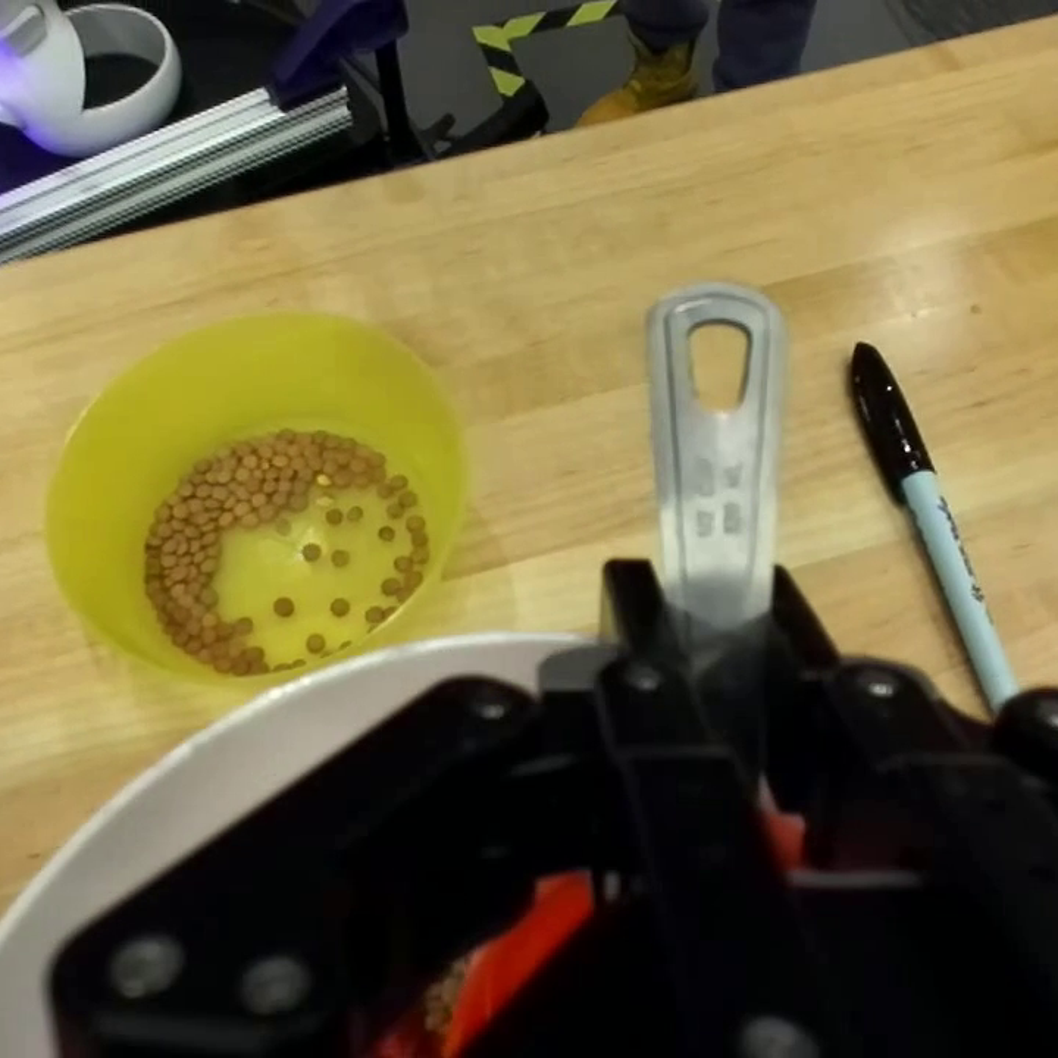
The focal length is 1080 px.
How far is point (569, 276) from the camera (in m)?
0.38
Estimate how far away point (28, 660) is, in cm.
32.8
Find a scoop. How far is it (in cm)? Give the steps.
Location: (717, 501)
Edges: (654, 458), (778, 458)
Size in pixels = 778 - 654 = 124 px
True size ≈ 1.8 cm
Distance = focal length × true size / size in pixels = 1080 × 1.8 / 124 = 15.7 cm
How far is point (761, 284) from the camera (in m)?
0.37
